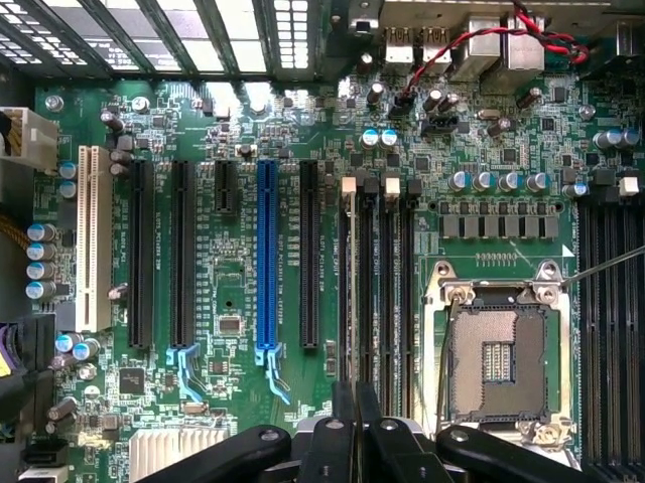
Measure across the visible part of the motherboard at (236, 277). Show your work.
True size ~ 26.9 cm
Opposite edges: (29, 284), (576, 267)
Size in pixels = sqrt((576 - 29)**2 + (284 - 267)**2) = 547 px
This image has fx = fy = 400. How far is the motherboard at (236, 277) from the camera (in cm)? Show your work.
Distance = focal length * true size / size in pixels = 400 * 26.9 / 547 = 19.7 cm
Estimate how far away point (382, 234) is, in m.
0.198
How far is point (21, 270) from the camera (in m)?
0.190
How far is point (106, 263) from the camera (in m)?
0.188
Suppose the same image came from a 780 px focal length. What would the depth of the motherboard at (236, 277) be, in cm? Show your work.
Distance = focal length * true size / size in pixels = 780 * 26.9 / 547 = 38.4 cm
